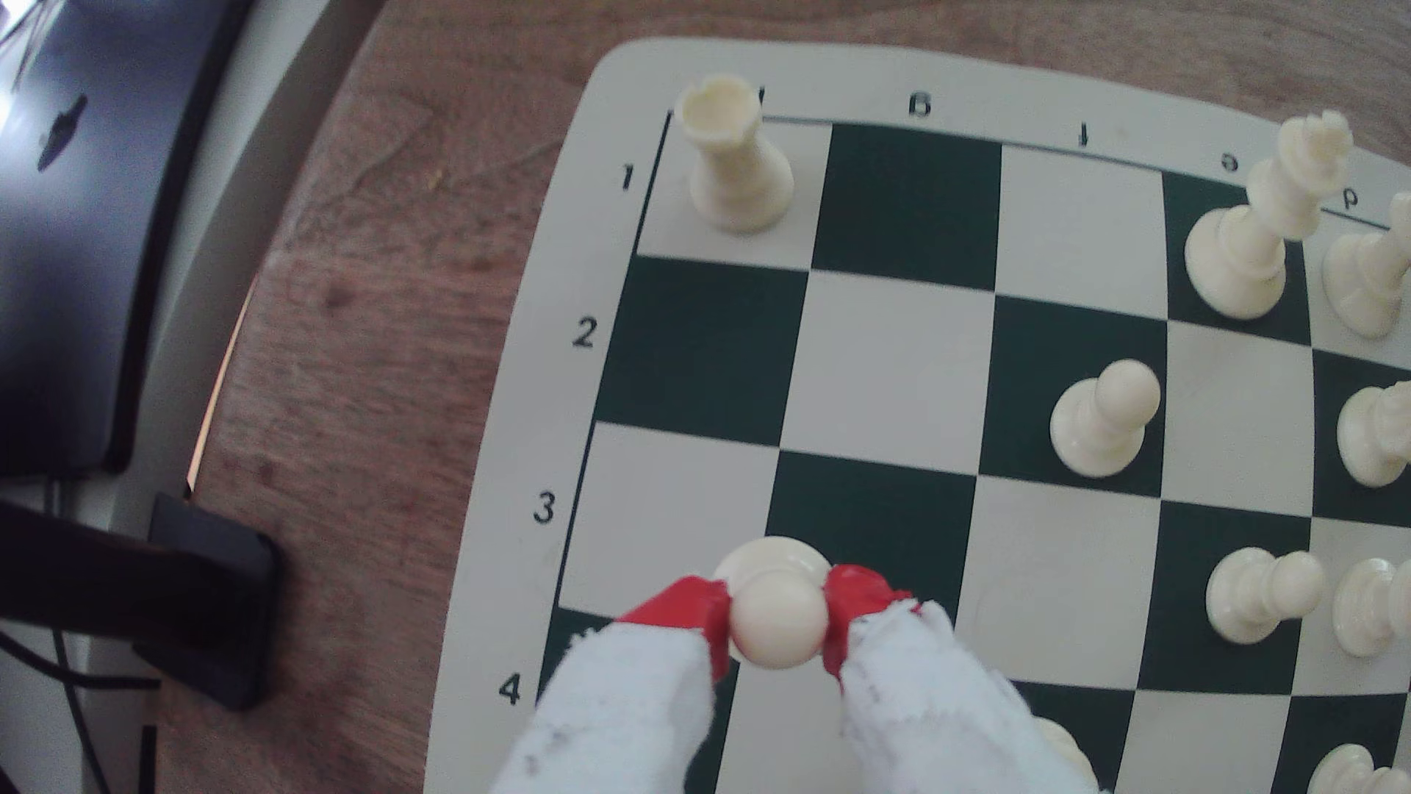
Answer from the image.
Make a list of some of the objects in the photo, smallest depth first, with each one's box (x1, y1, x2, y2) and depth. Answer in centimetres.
black monitor stand: [0, 494, 281, 709], 16.6 cm
green and white chessboard: [426, 40, 1411, 794], 17.1 cm

